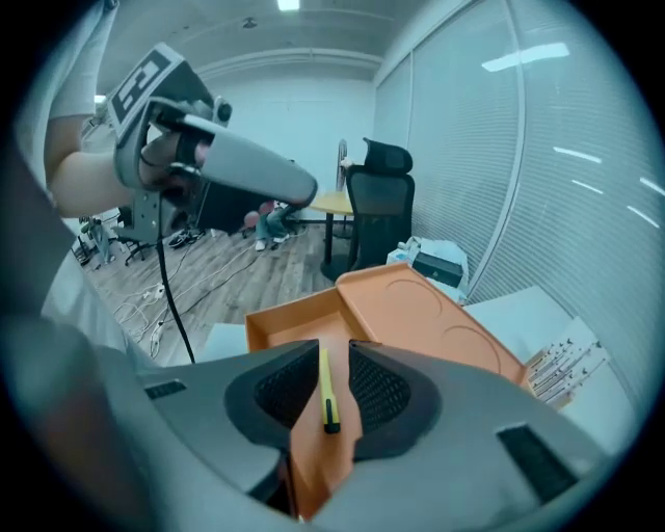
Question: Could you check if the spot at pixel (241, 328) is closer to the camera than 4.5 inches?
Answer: No

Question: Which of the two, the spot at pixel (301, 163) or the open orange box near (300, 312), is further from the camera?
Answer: spot at pixel (301, 163)

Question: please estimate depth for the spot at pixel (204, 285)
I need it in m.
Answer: 1.324

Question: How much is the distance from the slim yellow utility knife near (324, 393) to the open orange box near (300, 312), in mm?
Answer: 110

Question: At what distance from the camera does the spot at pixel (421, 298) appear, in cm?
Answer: 20.1

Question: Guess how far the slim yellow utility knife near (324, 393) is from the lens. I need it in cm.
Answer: 14.5

